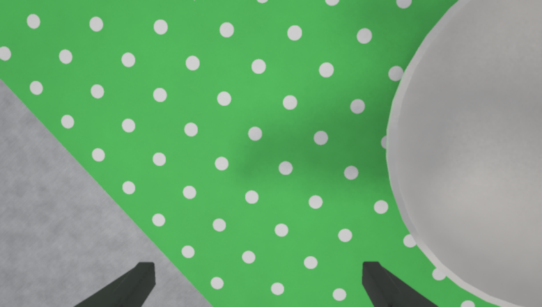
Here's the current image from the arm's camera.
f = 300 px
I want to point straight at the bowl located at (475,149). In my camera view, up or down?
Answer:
up
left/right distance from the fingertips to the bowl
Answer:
right 0.125 meters
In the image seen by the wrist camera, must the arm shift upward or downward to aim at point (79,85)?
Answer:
up
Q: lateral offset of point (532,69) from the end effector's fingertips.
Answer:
right 0.150 meters
